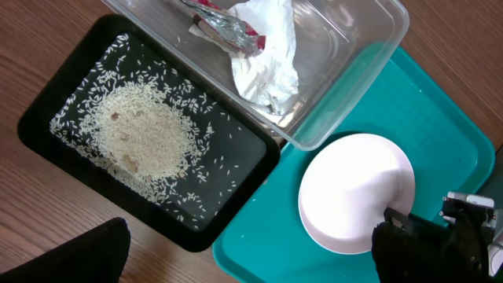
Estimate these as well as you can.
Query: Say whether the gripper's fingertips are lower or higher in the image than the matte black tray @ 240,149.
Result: lower
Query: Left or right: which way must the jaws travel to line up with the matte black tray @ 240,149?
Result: left
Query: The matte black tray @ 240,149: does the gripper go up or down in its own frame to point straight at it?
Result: down
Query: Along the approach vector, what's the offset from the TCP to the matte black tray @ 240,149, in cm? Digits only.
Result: 25
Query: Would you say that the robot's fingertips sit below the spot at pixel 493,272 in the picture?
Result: no
